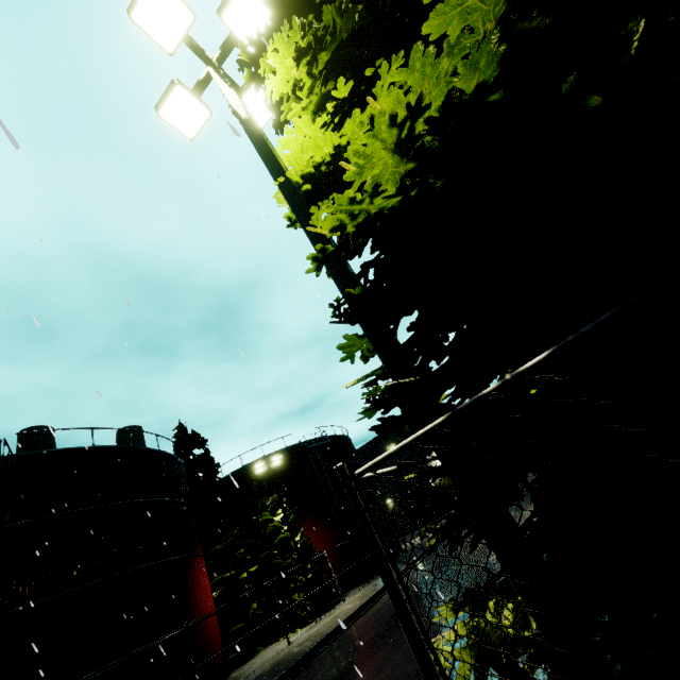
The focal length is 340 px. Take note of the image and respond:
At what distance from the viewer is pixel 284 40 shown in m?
4.77

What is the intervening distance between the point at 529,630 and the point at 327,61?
694 centimetres

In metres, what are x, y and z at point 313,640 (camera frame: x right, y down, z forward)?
(-1.28, 14.72, 16.67)

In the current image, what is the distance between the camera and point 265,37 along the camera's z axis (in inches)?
205

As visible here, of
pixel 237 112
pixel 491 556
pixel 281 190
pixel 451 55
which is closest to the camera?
pixel 451 55

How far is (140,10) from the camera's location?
15.7 feet

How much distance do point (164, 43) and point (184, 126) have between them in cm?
118

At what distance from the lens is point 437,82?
241 cm

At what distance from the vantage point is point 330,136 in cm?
394

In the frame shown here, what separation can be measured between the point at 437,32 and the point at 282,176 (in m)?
1.98

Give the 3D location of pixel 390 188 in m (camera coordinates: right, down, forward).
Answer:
(0.42, -1.27, 2.85)

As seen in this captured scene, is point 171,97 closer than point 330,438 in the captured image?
Yes

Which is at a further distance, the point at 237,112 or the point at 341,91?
the point at 237,112

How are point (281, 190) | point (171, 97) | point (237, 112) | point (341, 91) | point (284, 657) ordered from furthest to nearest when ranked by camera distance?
point (284, 657) > point (171, 97) > point (237, 112) > point (341, 91) > point (281, 190)

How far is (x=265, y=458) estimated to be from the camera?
31.0 m

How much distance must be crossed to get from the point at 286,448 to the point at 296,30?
102 feet

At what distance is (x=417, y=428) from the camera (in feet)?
194

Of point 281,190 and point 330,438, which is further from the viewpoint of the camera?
point 330,438

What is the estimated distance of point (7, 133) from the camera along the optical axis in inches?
72.8

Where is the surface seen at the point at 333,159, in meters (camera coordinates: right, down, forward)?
(-0.08, -2.06, 3.89)

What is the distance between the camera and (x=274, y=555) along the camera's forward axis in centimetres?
2384

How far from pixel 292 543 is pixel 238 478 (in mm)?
8656

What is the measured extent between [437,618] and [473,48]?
5.05 meters
